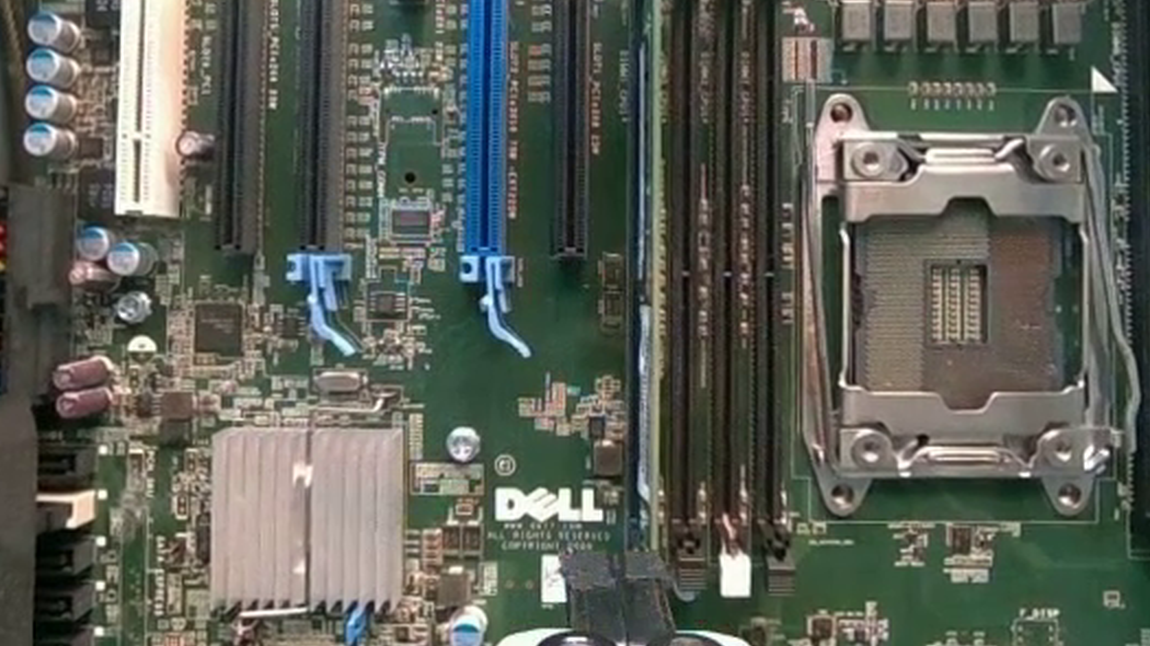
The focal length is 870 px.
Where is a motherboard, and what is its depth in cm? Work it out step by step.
Pixel: (583, 147)
Edge pixels: (77, 236), (1140, 236)
Size in the image = 1140 - 77 = 1063 px
True size ~ 26.2 cm
Depth = focal length * true size / size in the image = 870 * 26.2 / 1063 = 21.4 cm
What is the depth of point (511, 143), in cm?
21.6
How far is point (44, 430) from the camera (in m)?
0.212
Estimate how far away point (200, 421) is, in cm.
21.4
